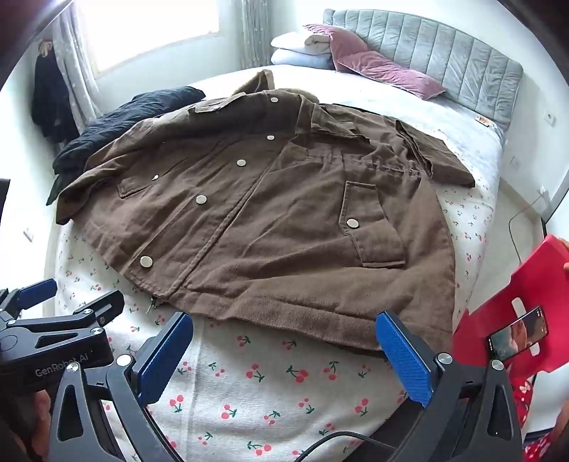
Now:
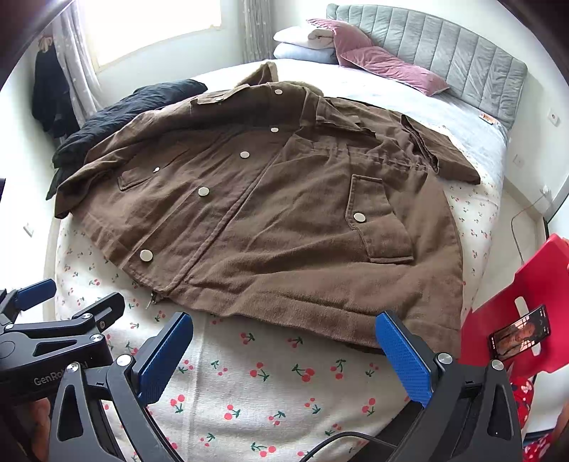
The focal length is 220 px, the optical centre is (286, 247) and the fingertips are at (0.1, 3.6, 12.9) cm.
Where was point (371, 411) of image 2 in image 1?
[364, 411]
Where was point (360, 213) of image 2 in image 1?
[353, 219]
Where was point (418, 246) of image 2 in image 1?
[410, 250]
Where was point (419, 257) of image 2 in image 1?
[411, 261]
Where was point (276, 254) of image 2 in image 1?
[271, 260]
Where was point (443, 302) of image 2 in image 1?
[433, 304]
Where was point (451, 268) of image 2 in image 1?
[442, 272]
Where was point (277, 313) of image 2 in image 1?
[272, 317]
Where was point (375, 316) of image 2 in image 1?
[367, 319]
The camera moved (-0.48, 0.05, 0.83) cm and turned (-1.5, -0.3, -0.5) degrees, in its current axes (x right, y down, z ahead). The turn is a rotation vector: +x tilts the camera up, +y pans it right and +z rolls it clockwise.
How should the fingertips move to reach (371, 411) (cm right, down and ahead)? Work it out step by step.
Match in image 1: (364, 411)
Lens distortion: too large to triangulate
Depth by eye ≈ 13.4 cm
Right of the camera ≈ 7.0 cm
Down from the camera ≈ 13.6 cm
Offset = (right, down, depth) − fingertips = (7.0, 13.6, 13.4) − (0.1, 3.6, 12.9) = (6.9, 10.0, 0.5) cm
Between the fingers? no
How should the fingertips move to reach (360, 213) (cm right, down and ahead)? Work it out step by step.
Match in image 1: (353, 219)
Lens distortion: small
With the camera's turn undone = (353, 219) rotated by (1.5, 0.3, 0.5) degrees = (355, 214)
Parallax in x = 355 − 360 = -5 px, too small to triangulate
Depth by eye ≈ 25.7 cm
Right of the camera ≈ 9.1 cm
Down from the camera ≈ -4.2 cm
Offset = (right, down, depth) − fingertips = (9.1, -4.2, 25.7) − (0.1, 3.6, 12.9) = (9.0, -7.8, 12.8) cm
Between the fingers? no
